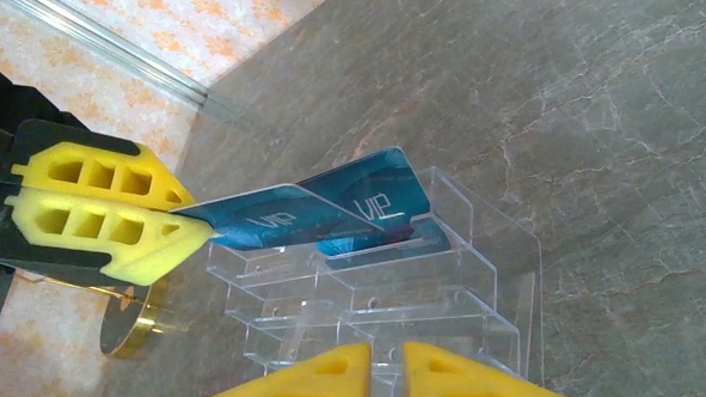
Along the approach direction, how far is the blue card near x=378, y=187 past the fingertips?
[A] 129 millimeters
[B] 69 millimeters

[A] 129 millimeters

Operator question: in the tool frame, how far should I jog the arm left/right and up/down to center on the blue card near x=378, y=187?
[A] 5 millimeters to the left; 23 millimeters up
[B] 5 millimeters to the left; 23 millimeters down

[B] 5 millimeters to the left; 23 millimeters down

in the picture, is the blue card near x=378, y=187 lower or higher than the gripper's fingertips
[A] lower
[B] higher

[B] higher

